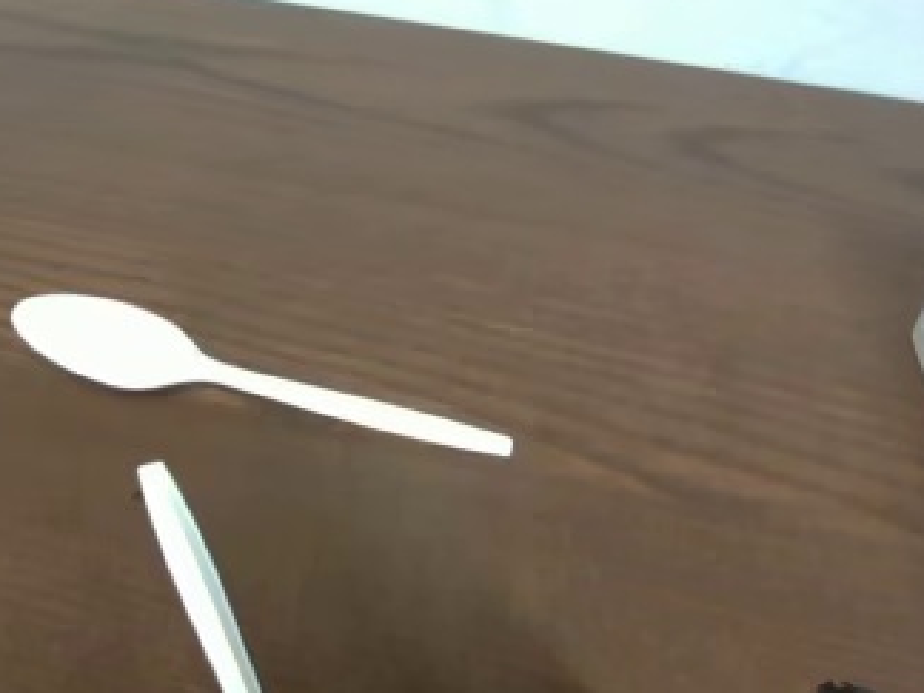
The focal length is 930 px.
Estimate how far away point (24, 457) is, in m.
0.285
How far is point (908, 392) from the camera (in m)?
0.337
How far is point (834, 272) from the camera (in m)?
0.393
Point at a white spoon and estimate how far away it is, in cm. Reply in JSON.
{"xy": [101, 337], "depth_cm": 31.5}
